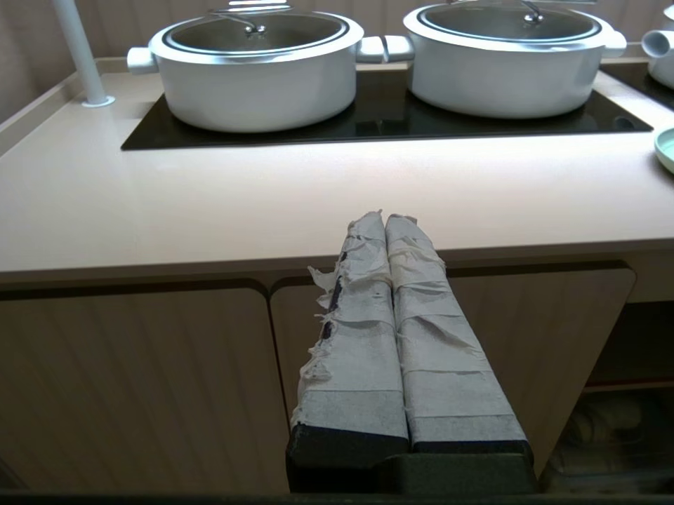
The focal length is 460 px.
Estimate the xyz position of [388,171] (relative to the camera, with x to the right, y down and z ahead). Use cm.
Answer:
(7.0, -10.9, 62.1)

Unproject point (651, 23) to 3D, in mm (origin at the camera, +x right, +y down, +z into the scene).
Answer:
(743, -541, 1073)

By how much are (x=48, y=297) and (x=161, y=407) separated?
207 mm

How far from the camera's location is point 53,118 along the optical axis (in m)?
0.826

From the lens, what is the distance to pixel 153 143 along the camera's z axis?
0.715 m

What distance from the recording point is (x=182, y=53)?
0.673m

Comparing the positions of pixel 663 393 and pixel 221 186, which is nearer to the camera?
pixel 221 186

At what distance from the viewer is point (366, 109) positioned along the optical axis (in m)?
0.811

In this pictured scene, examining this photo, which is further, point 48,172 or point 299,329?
point 48,172

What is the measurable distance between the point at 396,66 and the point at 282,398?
29.56 inches

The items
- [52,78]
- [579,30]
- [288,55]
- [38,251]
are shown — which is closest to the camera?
[38,251]

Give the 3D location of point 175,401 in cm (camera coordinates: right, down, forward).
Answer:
(-20.8, 19.2, 59.3)

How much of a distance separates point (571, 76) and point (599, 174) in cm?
20.0

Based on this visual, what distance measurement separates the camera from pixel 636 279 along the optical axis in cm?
50.7

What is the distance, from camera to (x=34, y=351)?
533mm

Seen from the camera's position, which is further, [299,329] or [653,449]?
[653,449]

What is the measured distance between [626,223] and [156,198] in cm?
55.3

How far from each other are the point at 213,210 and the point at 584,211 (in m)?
0.435

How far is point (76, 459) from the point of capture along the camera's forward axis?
0.679 metres

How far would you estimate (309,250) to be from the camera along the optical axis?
479 millimetres

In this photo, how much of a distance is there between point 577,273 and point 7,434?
2.529ft

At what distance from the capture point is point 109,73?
3.450 feet

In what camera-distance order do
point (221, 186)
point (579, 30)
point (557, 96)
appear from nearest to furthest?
point (221, 186) < point (557, 96) < point (579, 30)
